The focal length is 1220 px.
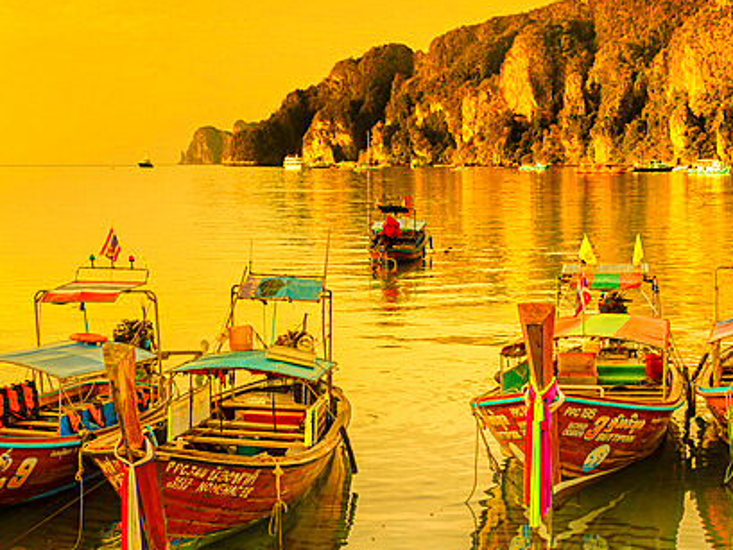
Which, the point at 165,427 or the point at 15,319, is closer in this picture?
the point at 165,427

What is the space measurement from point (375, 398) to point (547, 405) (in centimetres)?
1203

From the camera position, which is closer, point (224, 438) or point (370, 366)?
point (224, 438)

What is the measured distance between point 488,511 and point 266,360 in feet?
14.5

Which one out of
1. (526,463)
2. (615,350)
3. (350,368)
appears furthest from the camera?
(350,368)

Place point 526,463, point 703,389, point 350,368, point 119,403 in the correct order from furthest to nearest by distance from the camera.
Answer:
point 350,368, point 703,389, point 526,463, point 119,403

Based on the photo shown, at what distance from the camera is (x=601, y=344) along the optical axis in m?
28.0

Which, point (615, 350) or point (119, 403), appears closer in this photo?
point (119, 403)

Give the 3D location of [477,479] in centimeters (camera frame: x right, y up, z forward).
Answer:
(199, -366, 2177)

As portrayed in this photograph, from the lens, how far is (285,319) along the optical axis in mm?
42365

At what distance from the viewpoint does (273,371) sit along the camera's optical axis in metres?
20.2

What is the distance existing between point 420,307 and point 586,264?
1034 centimetres

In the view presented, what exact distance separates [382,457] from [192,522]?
6850mm

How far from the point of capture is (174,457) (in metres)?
17.2

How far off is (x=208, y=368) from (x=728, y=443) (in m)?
9.57

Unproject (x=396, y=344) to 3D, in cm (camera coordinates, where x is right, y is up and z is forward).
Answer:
(95, -210, 3686)

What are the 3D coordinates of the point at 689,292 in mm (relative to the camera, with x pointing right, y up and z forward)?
(12772, -717, 47169)

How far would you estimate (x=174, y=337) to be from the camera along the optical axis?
40.1m

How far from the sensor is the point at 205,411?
27.4 m

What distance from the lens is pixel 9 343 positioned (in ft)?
128

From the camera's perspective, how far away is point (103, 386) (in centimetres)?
2376

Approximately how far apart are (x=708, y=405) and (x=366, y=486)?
6.41m

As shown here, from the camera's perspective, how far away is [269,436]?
20.7 metres
